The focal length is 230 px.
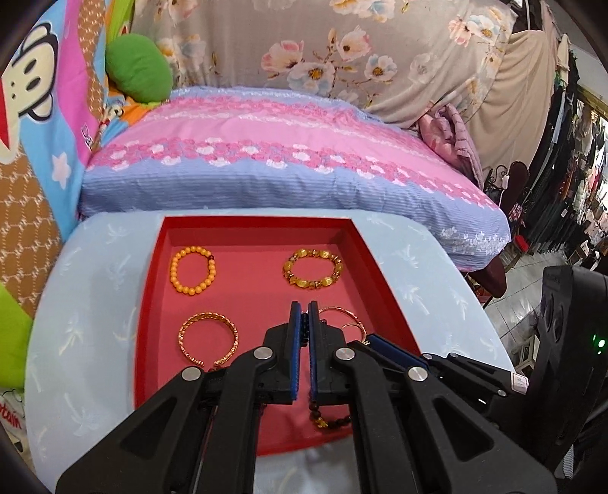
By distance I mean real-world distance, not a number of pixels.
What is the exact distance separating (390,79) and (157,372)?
1.330m

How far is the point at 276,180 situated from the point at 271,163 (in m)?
0.048

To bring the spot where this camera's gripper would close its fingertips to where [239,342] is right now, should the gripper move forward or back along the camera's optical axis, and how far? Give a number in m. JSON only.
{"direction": "forward", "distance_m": 0.076}

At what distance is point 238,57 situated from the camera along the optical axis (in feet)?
2.411

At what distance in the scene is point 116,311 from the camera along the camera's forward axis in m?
0.186

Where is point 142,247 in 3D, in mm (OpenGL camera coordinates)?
(-213, 0, -255)

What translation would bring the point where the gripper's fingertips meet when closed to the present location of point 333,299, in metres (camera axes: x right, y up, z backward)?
(0.034, -0.027, -0.136)

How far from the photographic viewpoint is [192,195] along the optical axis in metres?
0.351

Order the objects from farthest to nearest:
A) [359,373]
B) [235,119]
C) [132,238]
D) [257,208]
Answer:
[235,119]
[257,208]
[132,238]
[359,373]

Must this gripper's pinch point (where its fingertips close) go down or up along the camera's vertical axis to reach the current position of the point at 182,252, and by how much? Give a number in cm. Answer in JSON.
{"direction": "up", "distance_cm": 2.8}

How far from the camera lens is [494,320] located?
1324 mm

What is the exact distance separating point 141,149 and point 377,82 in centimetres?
108.5

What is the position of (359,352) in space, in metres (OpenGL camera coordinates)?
(0.020, -0.038, -0.077)

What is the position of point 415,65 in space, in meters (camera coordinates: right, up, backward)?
(0.551, 0.898, -0.801)

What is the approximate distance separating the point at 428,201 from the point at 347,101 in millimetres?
825

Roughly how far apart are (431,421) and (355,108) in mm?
1188

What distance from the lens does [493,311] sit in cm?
138.5

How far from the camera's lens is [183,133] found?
0.436 m

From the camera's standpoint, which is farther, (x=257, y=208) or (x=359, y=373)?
(x=257, y=208)

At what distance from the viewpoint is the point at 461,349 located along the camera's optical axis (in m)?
0.243

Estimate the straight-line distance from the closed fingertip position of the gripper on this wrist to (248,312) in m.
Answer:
0.122

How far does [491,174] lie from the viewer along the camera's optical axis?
1029 mm

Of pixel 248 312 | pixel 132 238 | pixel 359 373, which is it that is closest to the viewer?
pixel 359 373

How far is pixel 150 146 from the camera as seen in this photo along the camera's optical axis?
1.209 ft

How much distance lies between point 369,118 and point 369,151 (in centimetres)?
55.9

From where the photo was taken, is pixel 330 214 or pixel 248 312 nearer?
pixel 248 312

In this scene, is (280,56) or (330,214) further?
(280,56)
